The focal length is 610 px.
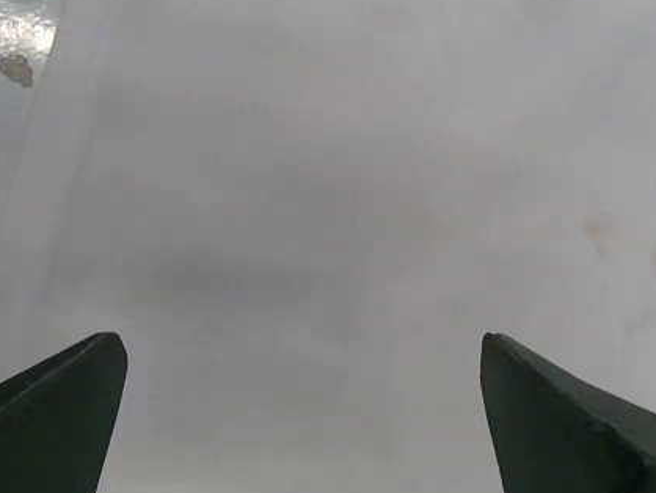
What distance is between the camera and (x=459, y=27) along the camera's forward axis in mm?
210

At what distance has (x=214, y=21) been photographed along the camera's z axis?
0.640 ft

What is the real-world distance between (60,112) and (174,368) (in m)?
0.093

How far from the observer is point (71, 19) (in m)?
0.188

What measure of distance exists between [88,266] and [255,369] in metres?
0.067

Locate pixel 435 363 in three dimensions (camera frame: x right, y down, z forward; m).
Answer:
(0.041, 0.044, 0.233)

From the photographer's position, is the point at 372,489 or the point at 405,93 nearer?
the point at 405,93

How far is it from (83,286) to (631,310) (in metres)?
0.208

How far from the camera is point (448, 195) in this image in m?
0.221

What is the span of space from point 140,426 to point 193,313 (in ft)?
0.149

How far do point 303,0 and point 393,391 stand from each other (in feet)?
0.468

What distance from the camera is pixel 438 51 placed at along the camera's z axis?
210 millimetres

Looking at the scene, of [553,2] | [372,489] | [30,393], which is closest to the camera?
[30,393]

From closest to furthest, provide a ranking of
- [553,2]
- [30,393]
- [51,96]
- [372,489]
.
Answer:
1. [30,393]
2. [51,96]
3. [553,2]
4. [372,489]

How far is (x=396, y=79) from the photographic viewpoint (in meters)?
0.209

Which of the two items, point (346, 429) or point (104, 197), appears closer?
point (104, 197)

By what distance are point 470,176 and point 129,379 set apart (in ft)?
0.459

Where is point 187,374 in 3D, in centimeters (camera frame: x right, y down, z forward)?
(-4.9, 4.5, 21.6)

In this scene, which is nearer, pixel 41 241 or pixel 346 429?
pixel 41 241

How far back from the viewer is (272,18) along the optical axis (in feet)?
0.649

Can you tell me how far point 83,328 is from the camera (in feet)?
0.678

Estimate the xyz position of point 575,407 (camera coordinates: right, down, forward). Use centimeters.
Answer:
(3.9, 2.5, 9.5)

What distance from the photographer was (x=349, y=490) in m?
0.237
